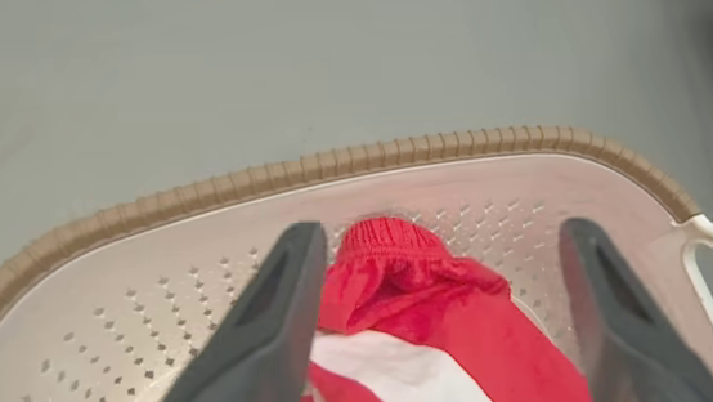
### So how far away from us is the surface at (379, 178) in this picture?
0.260 m.

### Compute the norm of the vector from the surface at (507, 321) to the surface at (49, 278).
0.188 m.

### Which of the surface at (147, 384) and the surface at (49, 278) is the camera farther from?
The surface at (147, 384).

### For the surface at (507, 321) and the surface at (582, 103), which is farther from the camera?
The surface at (582, 103).

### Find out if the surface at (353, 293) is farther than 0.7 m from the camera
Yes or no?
No.

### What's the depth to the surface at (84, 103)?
0.435 m.

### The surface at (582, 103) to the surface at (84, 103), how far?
0.350 m.

